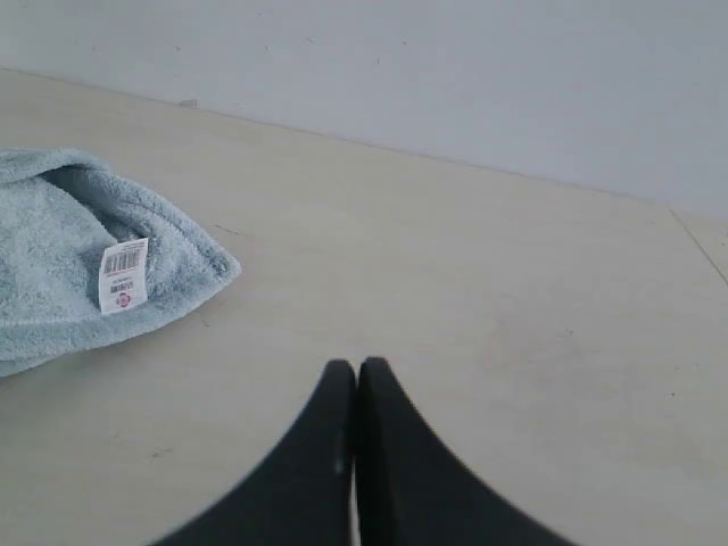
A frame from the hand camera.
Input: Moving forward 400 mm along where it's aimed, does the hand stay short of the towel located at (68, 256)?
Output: no
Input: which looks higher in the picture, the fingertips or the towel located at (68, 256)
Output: the towel located at (68, 256)
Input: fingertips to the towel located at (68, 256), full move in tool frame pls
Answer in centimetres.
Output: left by 20.3 cm, down by 7.3 cm, forward by 27.2 cm
